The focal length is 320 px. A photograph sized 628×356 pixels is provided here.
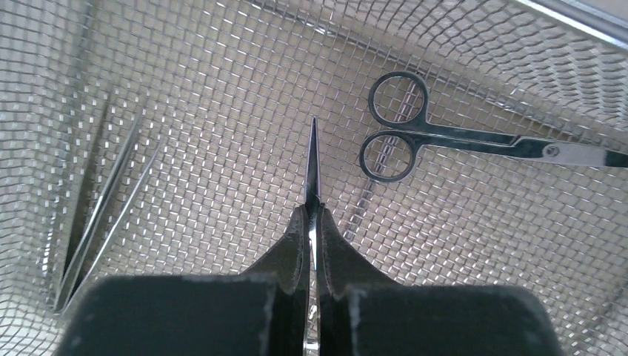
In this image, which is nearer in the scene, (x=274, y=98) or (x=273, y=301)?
(x=273, y=301)

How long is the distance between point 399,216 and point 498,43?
8.9 cm

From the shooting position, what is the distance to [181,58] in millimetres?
150

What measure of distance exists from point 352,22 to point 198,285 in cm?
14.0

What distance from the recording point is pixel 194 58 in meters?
0.150

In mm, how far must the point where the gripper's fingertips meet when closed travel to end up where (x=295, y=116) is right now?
48

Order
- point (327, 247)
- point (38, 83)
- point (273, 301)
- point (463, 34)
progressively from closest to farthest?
point (273, 301)
point (327, 247)
point (463, 34)
point (38, 83)

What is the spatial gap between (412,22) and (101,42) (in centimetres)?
14.5

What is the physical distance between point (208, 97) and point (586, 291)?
0.225 meters

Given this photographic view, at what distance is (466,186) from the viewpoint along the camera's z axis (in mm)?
161

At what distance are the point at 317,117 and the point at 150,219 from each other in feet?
0.348

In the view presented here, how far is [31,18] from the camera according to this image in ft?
0.449

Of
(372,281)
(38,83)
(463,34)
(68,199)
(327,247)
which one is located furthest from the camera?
(68,199)

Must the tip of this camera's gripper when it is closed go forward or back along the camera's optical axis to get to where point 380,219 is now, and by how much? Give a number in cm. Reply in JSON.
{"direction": "forward", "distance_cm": 1.8}

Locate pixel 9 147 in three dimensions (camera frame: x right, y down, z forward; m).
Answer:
(-0.154, -0.015, 0.158)

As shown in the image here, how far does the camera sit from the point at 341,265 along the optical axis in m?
0.082

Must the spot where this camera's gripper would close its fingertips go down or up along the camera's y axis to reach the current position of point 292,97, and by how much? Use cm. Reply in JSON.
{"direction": "up", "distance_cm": 5.5}

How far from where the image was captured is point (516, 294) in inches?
1.28

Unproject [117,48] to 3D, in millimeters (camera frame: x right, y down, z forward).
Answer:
(-95, -62, 150)

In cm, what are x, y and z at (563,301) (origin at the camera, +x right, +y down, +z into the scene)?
(13.7, 6.9, 17.6)

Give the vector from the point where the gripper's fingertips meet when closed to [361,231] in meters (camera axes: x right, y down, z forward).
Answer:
(0.026, 0.011, 0.020)

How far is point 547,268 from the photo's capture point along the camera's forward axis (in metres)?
0.171

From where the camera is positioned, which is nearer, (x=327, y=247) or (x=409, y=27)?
(x=327, y=247)

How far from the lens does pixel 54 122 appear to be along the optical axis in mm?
160

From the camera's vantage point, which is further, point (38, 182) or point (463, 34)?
point (38, 182)

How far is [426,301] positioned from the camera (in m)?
0.032

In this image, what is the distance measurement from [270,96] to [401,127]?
0.212 feet
